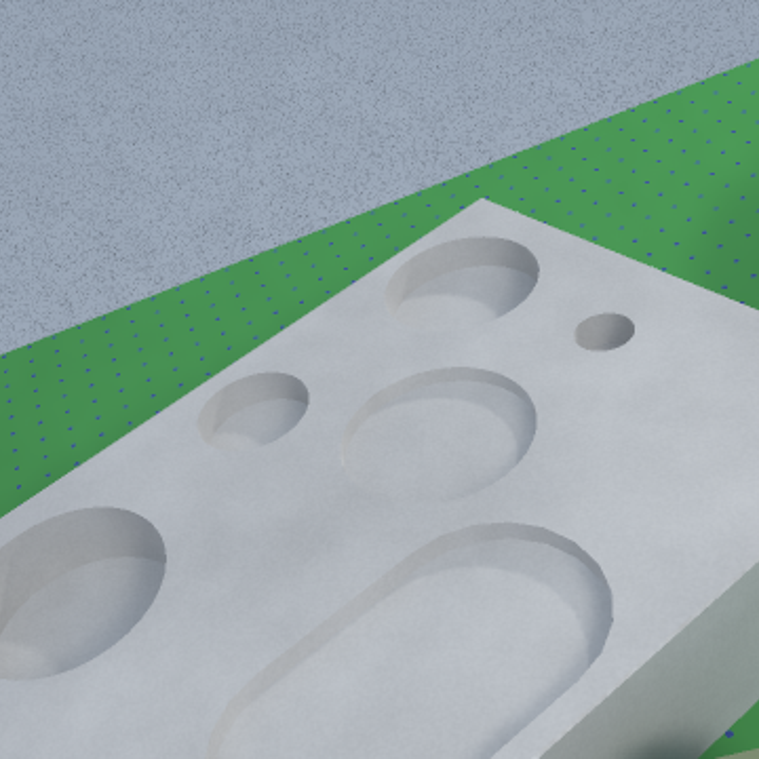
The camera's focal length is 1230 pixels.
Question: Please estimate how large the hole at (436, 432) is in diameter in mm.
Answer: 43

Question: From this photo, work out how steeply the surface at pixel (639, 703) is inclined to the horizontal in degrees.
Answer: 90

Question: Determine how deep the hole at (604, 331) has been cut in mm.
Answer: 9

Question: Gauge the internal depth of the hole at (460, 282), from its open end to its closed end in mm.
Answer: 9

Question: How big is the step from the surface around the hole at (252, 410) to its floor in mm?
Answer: 9

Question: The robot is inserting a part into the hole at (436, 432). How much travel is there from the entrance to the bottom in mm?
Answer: 4

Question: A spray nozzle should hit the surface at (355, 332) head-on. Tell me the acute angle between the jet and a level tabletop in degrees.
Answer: 90

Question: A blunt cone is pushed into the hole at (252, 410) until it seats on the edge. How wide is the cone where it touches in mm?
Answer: 27

